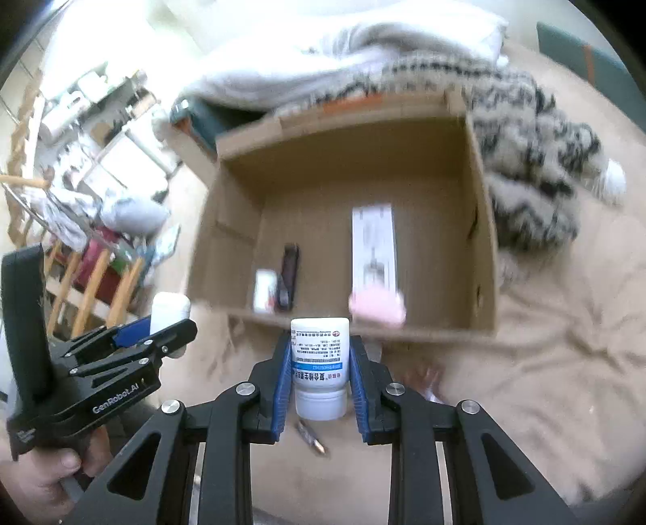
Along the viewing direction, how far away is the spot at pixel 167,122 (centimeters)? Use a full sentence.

In this image, the depth of the spot at pixel 167,122 is roughly 60.6cm.

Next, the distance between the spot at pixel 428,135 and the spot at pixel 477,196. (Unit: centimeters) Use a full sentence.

The distance separating the spot at pixel 428,135 and the spot at pixel 477,196 is roughly 7.7cm.

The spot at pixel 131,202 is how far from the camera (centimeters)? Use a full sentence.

From where the picture was taken, the spot at pixel 131,202 is about 140.4cm away.

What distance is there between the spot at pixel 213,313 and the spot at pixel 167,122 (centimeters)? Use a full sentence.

The spot at pixel 213,313 and the spot at pixel 167,122 are 74.8cm apart.

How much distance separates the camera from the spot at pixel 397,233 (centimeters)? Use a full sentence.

The distance between the lens and the spot at pixel 397,233 is 26.4cm.

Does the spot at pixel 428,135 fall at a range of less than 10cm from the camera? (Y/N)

N.

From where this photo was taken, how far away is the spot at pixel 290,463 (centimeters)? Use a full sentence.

The photo places the spot at pixel 290,463 at a depth of 20.5cm.

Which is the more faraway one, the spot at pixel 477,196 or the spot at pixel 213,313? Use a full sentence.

Of the two, the spot at pixel 477,196 and the spot at pixel 213,313, the farther is the spot at pixel 213,313.

